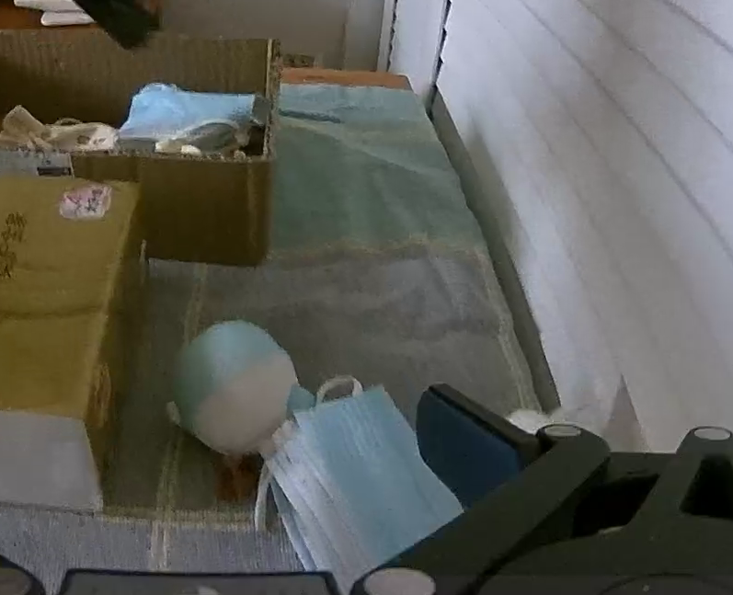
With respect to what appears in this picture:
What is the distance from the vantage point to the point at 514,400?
0.953 feet

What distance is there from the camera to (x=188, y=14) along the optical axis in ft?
3.184

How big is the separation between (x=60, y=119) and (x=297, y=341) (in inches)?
9.30

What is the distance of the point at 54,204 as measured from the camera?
257mm

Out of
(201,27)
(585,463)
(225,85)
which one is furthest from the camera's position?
(201,27)

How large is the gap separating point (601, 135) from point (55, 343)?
0.750 ft

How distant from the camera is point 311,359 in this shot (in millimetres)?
286

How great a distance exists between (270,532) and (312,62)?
944mm

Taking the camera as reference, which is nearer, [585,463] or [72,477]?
[585,463]

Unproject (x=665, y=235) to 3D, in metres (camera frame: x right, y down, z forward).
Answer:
(0.108, -0.019, 0.227)

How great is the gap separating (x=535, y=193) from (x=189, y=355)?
0.659 feet

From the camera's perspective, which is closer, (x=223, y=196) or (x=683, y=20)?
(x=683, y=20)

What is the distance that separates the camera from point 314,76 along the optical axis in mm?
510

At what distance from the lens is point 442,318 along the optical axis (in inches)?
12.44

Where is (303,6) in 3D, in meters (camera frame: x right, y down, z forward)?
(-0.085, -0.450, 0.994)

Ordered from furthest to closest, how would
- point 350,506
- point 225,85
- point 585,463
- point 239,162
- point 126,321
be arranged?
1. point 225,85
2. point 239,162
3. point 126,321
4. point 350,506
5. point 585,463

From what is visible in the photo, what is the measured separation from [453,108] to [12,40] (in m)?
0.319

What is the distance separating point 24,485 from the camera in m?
0.207

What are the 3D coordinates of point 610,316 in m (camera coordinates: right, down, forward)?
(0.100, 0.009, 0.265)

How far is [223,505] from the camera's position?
236 mm

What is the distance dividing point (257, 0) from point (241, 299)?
81.2cm

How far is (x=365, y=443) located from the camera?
221mm

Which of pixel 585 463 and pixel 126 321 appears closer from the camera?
pixel 585 463
